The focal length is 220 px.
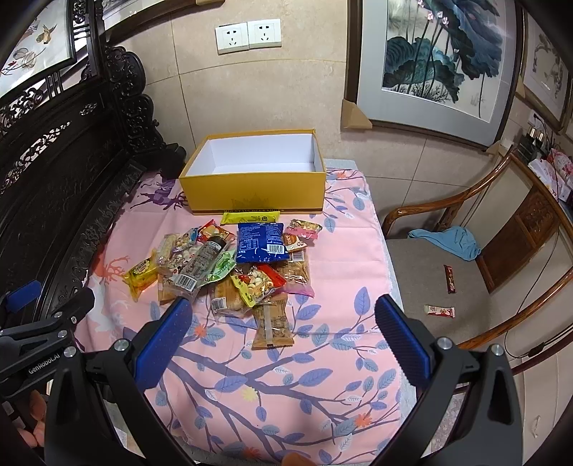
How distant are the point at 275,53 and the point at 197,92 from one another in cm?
25.3

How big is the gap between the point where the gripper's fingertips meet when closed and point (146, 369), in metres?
0.09

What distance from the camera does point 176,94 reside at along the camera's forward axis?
510 millimetres

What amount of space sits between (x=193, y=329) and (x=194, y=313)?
30 millimetres

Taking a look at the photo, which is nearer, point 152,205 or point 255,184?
point 255,184

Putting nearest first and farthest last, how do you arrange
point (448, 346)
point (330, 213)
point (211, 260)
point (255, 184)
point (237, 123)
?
1. point (448, 346)
2. point (211, 260)
3. point (255, 184)
4. point (330, 213)
5. point (237, 123)

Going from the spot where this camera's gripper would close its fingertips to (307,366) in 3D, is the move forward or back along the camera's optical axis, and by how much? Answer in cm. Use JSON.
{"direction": "forward", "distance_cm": 17.7}

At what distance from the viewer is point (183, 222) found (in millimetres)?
518

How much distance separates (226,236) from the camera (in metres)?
0.42

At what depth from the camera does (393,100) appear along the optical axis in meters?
0.50

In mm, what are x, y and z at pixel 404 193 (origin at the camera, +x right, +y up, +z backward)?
(497, 169, -803)

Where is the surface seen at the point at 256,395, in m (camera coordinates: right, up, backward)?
(-0.044, -0.252, -0.275)

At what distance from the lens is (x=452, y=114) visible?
0.49 meters

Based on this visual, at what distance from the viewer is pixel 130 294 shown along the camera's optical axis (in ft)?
1.27

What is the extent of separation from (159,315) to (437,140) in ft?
3.19

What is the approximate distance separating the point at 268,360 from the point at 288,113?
2.044 feet

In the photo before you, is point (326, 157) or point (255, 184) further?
point (326, 157)

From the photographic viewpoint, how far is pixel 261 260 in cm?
37.8

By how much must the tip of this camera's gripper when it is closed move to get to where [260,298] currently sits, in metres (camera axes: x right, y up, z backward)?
(-0.040, -0.066, -0.212)

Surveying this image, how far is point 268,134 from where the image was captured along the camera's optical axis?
23.26 inches

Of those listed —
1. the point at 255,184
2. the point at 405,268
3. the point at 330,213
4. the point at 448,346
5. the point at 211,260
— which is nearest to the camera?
the point at 448,346

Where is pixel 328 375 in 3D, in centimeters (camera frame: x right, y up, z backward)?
(7.0, -22.5, -29.4)

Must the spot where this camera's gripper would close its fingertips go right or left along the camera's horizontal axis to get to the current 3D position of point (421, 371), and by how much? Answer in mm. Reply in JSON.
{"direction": "right", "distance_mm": 50}

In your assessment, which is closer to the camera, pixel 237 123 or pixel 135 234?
pixel 135 234

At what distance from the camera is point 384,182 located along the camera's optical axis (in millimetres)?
770

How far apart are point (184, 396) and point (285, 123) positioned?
71.7cm

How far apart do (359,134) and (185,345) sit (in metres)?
0.73
